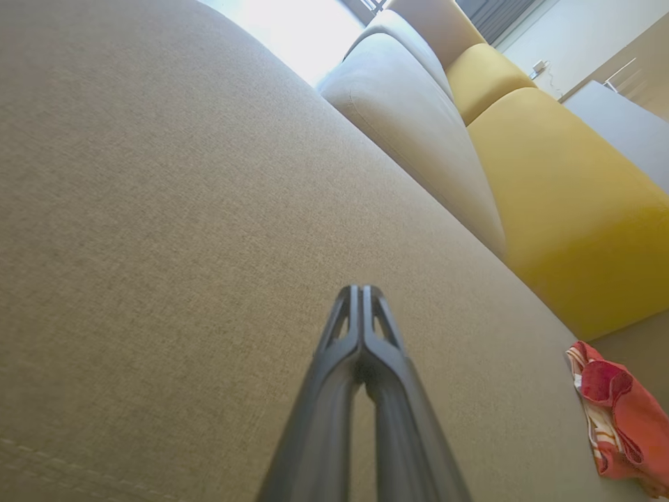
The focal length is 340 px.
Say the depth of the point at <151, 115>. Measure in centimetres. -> Estimated at 23.3 centimetres.
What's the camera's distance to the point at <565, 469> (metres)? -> That's 0.316 metres.
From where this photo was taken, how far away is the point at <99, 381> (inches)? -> About 5.8 inches from the camera.
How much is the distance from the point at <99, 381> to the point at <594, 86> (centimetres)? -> Looks like 214.9 centimetres.
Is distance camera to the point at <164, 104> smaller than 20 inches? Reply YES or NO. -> YES
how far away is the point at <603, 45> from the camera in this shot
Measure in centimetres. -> Depth: 166.7 centimetres.
